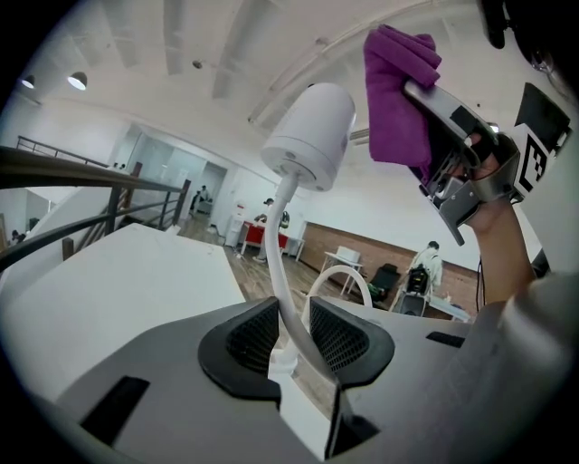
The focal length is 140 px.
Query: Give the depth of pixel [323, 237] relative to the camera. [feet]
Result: 14.5 feet
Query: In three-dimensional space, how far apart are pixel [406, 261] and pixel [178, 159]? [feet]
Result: 25.7 feet
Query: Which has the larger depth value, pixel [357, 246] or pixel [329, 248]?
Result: pixel [329, 248]
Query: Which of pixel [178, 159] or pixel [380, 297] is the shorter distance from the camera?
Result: pixel [380, 297]
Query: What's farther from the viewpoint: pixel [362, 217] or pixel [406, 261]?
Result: pixel [362, 217]
